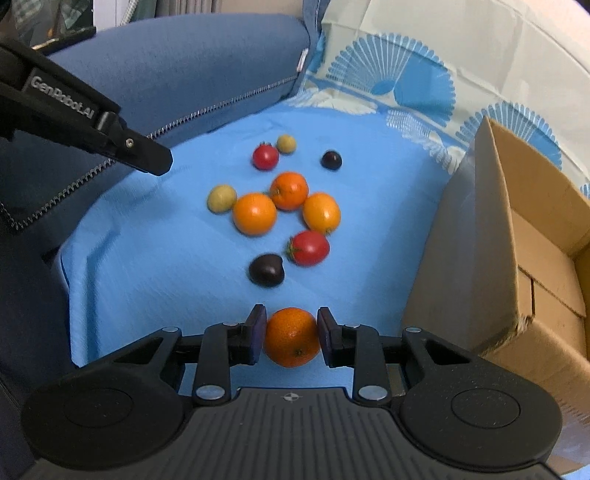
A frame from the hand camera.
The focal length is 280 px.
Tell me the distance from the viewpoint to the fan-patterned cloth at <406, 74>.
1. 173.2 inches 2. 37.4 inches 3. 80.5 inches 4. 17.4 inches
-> 4. 17.4 inches
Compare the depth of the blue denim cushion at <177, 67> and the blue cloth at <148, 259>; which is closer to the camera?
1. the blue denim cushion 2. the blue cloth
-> 2. the blue cloth
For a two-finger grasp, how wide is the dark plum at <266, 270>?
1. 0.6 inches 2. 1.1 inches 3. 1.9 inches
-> 2. 1.1 inches
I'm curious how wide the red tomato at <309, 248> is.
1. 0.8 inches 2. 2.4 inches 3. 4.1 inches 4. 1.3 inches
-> 4. 1.3 inches
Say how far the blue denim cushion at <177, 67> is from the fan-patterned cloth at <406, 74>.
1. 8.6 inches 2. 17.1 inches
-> 2. 17.1 inches
